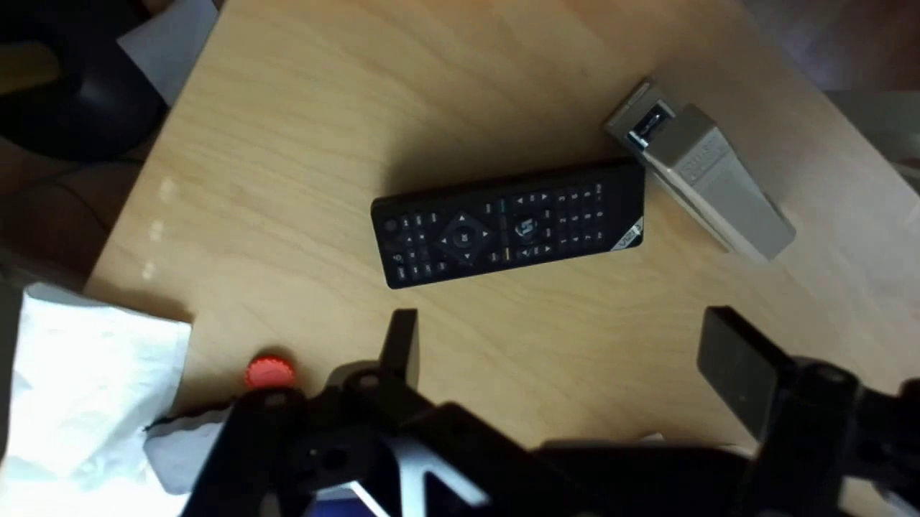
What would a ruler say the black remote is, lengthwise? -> 15.6 cm, roughly.
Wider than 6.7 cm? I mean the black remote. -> no
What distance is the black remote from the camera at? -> The black remote sits about 29.8 cm away.
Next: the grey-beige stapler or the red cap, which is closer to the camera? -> That's the grey-beige stapler.
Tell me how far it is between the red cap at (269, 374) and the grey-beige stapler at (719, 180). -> Around 30.1 cm, point to point.
